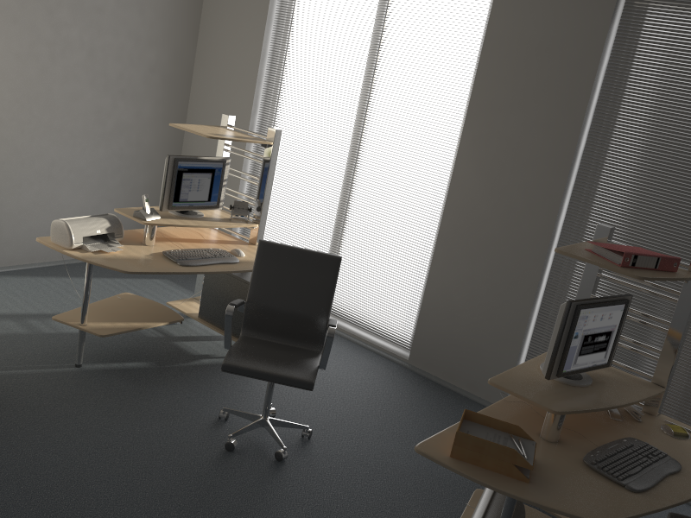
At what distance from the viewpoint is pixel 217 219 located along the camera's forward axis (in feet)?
17.2

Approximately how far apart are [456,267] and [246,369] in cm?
205

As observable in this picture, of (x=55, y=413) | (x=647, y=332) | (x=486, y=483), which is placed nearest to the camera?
(x=486, y=483)

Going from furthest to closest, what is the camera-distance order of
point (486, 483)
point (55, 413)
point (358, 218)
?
point (358, 218) > point (55, 413) > point (486, 483)

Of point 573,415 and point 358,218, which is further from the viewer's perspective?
point 358,218

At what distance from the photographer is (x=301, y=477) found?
402cm

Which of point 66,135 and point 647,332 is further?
point 66,135

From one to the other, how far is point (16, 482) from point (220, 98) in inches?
159

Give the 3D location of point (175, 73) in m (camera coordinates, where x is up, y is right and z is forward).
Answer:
(1.64, -1.50, 6.70)

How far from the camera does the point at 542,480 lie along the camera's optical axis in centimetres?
301

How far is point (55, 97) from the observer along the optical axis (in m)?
5.86

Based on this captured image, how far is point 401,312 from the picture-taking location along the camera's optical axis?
597 centimetres

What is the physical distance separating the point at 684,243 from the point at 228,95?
12.7ft

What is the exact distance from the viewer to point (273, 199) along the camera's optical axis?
6.52 m

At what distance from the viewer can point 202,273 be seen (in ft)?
15.1

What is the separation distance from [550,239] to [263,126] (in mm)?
2720

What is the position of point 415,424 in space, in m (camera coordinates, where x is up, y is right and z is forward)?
(-1.04, 0.44, 4.88)

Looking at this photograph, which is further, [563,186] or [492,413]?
[563,186]

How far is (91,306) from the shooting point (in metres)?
4.90

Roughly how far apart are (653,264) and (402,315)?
2.53 metres

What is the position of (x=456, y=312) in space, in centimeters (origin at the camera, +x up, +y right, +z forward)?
(-38, 78, 546)

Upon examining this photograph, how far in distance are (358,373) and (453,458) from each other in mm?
2453

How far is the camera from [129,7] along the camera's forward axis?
612 cm
